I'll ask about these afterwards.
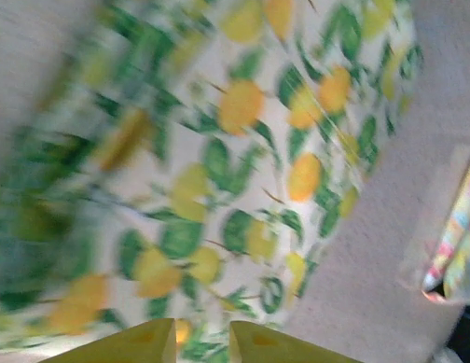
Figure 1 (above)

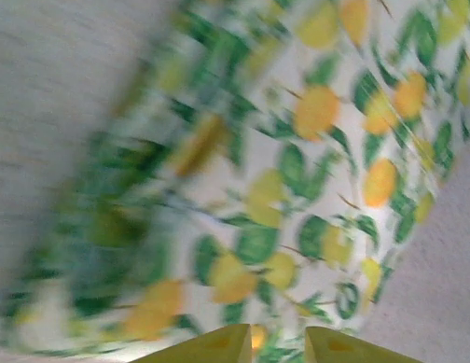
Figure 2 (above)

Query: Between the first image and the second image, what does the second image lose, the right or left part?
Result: Right.
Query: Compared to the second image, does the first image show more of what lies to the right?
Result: Yes.
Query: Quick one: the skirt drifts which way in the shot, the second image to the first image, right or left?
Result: Left.
